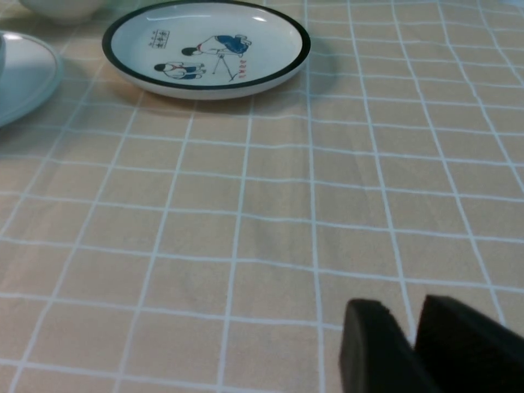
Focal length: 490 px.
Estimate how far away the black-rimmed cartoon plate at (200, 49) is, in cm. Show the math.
True size ≈ 18.7 cm
Edges: (103, 49), (309, 49)
Size in pixels = 309 - 103 = 206 px
Distance = focal length × true size / size in pixels = 490 × 18.7 / 206 = 44.5 cm
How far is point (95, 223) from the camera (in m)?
0.318
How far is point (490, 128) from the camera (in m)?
0.403
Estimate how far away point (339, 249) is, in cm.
30.5
